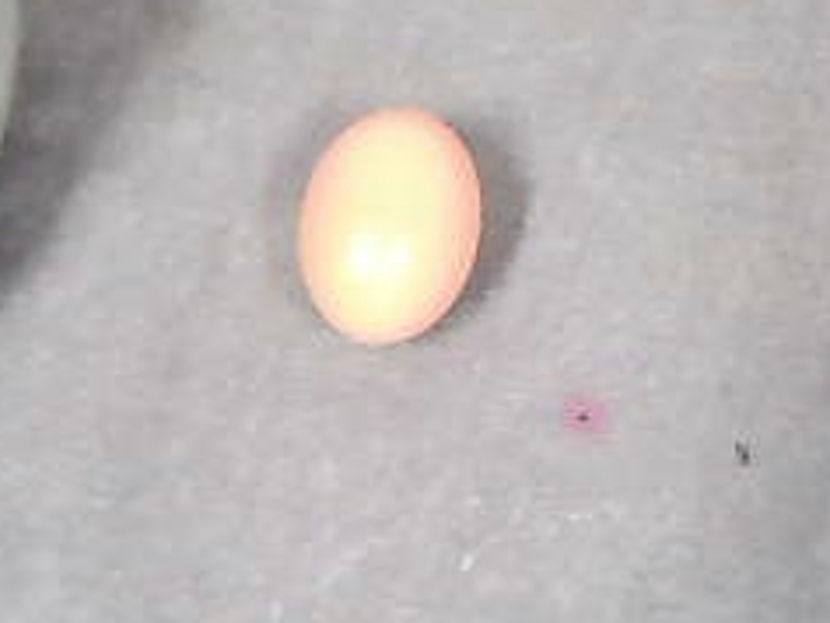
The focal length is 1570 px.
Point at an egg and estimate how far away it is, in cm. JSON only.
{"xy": [390, 201], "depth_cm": 36.1}
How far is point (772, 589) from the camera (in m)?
0.351
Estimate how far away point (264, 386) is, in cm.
39.2
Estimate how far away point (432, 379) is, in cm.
38.5
